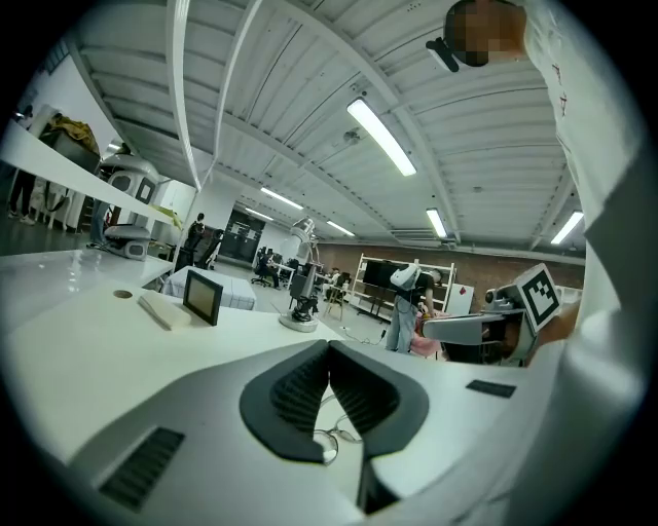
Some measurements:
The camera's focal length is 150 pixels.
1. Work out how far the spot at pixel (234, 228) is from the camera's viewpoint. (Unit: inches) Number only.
178.0
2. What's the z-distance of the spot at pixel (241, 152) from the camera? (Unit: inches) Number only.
104.7
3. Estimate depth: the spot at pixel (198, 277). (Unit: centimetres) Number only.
36.1
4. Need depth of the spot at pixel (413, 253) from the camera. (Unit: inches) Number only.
170.2
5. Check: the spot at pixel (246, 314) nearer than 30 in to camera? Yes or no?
Yes
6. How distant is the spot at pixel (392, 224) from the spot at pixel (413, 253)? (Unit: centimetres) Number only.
109.4
